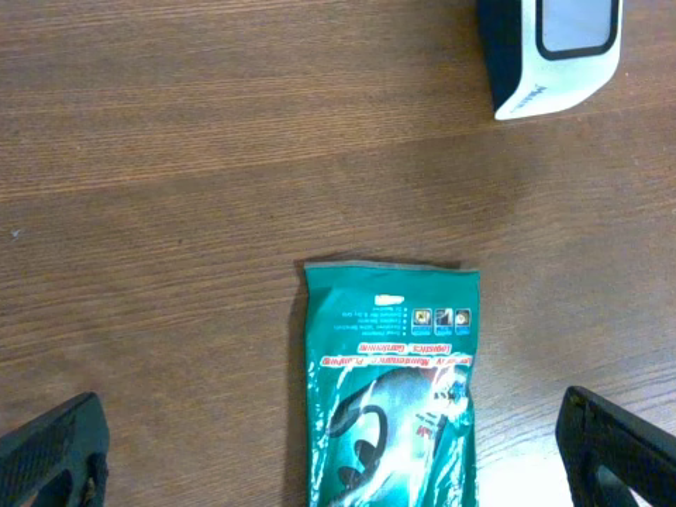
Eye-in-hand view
> Determine if the end effector, advanced 10 cm along its pointing direction, would still be short of the packet near (392, 314). True or false?
true
> If you want to line up with the packet near (392, 314), is it a left or a right move?
Right, no doubt.
